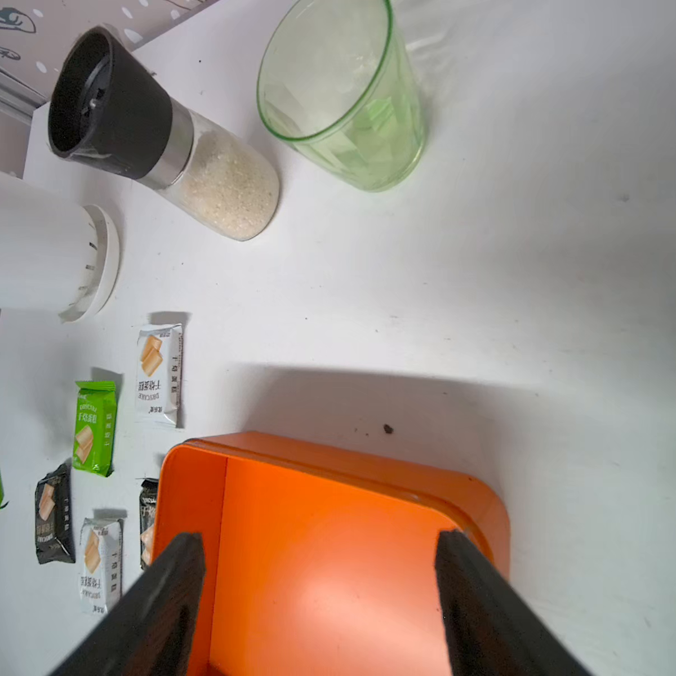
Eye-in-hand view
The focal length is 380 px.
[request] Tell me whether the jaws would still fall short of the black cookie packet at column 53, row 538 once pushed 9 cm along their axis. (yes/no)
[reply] yes
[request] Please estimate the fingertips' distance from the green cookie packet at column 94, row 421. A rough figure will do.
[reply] The gap is 32 cm.
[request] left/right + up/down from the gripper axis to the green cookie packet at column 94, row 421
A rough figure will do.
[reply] Move the gripper 20 cm left and 13 cm down.
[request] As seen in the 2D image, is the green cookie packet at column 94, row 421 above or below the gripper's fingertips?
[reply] In the 2D image, the green cookie packet at column 94, row 421 is above the gripper's fingertips.
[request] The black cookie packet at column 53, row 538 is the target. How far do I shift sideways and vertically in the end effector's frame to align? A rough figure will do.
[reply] The in-plane displacement from the gripper axis to the black cookie packet at column 53, row 538 amounts to 25 cm left and 24 cm down.
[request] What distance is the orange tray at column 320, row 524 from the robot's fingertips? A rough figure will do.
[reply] 15 cm away.
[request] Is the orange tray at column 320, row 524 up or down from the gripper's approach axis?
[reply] In the gripper's frame, the vertical direction toward the orange tray at column 320, row 524 is down.
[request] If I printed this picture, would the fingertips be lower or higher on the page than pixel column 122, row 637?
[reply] In the picture, the fingertips appear higher than pixel column 122, row 637.
